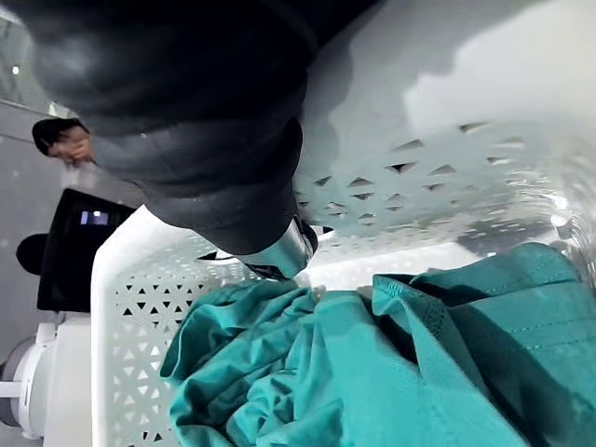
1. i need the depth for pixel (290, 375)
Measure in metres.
0.183 m
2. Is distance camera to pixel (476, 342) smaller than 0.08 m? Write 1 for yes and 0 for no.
0
